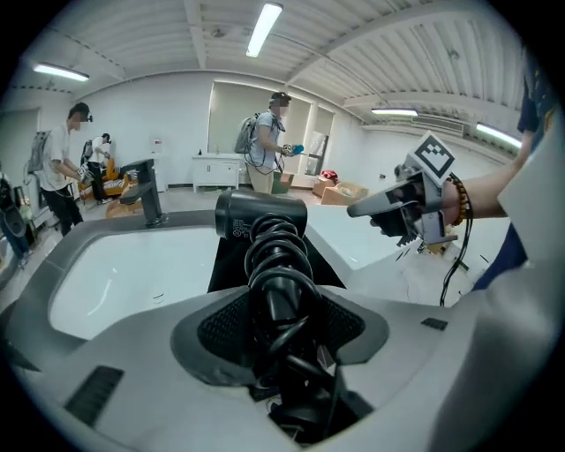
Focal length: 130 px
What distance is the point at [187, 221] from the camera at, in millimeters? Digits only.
362
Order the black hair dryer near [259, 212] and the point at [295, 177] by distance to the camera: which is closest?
black hair dryer near [259, 212]
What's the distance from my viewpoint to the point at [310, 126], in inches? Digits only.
131
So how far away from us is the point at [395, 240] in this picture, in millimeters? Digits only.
854
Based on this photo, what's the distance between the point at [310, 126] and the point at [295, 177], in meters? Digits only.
1.60
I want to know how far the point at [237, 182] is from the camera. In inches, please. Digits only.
115
